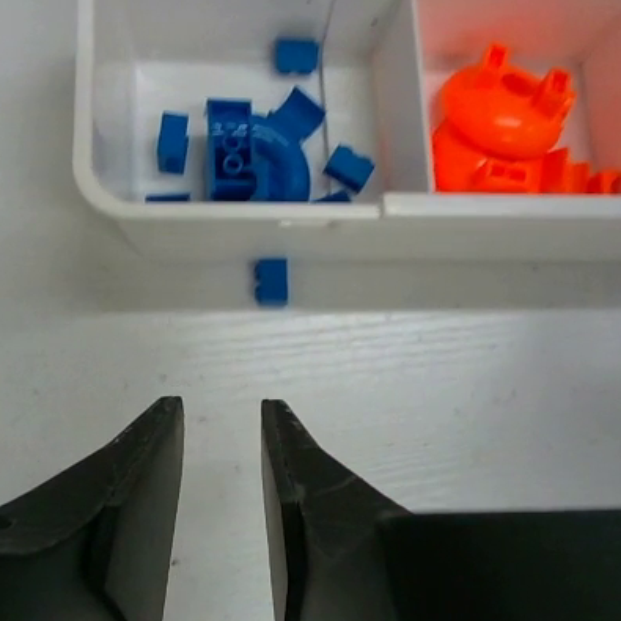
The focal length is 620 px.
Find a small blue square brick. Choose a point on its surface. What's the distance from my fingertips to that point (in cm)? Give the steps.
Where the fingertips would meet: at (229, 412), depth ≈ 14.9 cm
Small blue square brick: at (349, 167), depth ≈ 21.8 cm
Forward = object depth − fingertip depth = 21.8 − 14.9 = 6.9 cm
Right of the fingertips ≈ 4.0 cm
Down from the fingertips ≈ -7.9 cm
Straight-line distance = √(forward² + right² + down²) = √(6.9² + 4.0² + (-7.9)²) = 11.2 cm
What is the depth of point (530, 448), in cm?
22.2
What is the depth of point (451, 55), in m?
0.232
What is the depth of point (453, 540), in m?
0.033
